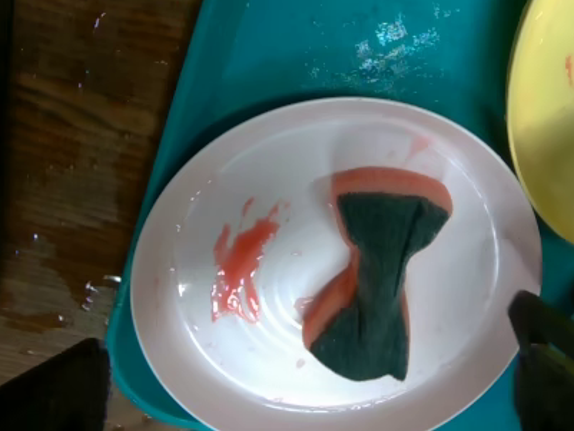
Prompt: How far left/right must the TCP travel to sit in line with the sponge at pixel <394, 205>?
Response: Right by 3.2 centimetres

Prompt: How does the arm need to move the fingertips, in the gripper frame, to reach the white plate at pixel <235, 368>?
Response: Left by 4.1 centimetres / down by 11.2 centimetres / forward by 10.7 centimetres

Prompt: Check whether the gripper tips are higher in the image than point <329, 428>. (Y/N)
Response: Y

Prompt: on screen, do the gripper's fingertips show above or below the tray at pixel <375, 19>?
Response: Below

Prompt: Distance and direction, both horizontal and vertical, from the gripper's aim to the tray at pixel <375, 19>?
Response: Right by 2.5 centimetres / up by 5.5 centimetres

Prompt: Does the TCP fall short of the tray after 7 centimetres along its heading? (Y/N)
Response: Y

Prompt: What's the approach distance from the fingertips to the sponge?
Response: 9.4 centimetres

